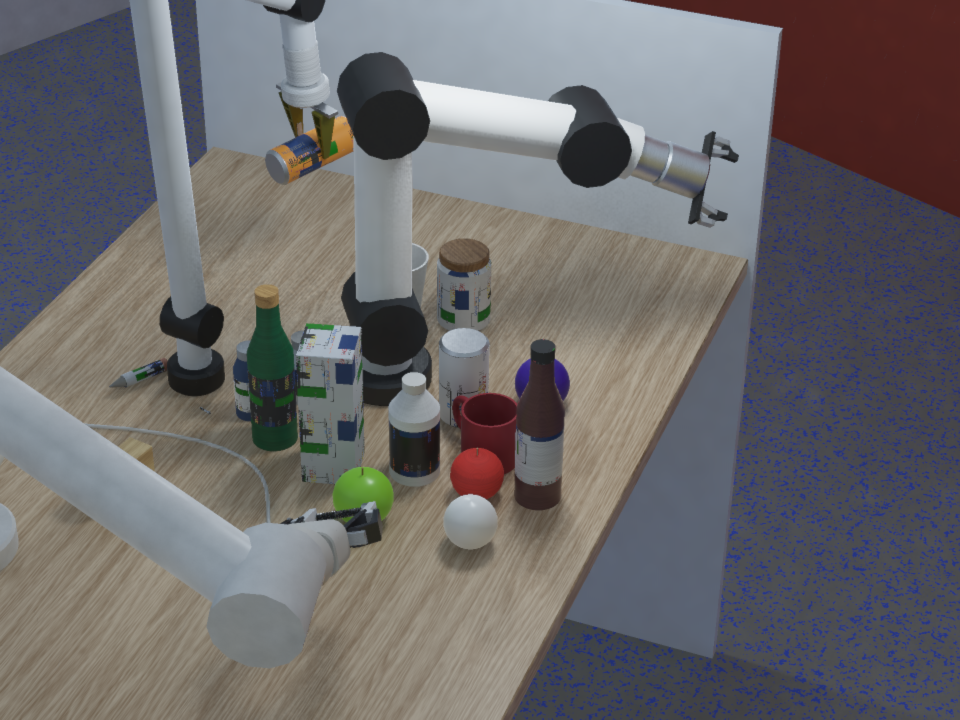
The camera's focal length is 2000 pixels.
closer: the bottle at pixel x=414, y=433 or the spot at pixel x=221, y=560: the spot at pixel x=221, y=560
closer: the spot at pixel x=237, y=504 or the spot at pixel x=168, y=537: the spot at pixel x=168, y=537
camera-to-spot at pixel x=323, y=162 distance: 2.81 m
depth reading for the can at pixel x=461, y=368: 2.60 m
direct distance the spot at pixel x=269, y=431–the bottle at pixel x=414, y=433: 0.21 m
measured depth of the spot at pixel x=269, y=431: 2.60 m
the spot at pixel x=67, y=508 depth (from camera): 2.52 m
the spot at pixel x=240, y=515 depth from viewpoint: 2.51 m
